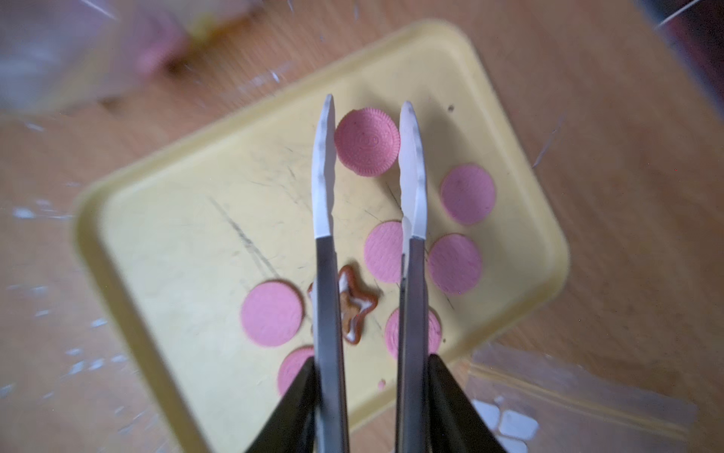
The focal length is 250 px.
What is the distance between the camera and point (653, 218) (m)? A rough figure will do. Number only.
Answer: 0.22
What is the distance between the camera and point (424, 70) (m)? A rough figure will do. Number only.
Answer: 0.20
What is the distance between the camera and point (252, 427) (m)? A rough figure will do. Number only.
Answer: 0.18
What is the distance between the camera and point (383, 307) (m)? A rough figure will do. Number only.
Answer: 0.19
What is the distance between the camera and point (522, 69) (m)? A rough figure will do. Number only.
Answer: 0.21
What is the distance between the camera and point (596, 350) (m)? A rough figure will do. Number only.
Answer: 0.21
